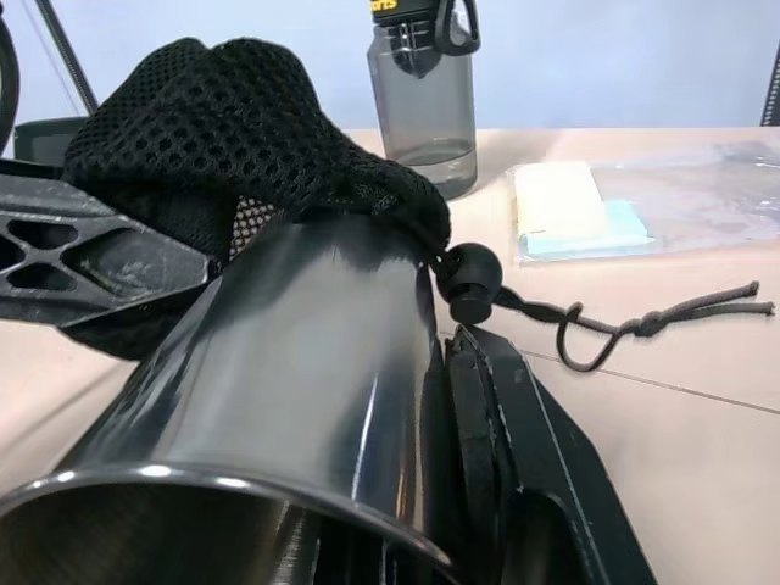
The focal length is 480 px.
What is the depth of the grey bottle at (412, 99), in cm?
40.2
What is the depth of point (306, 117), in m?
0.096
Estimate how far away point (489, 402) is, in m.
0.066
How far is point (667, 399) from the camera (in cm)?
20.1
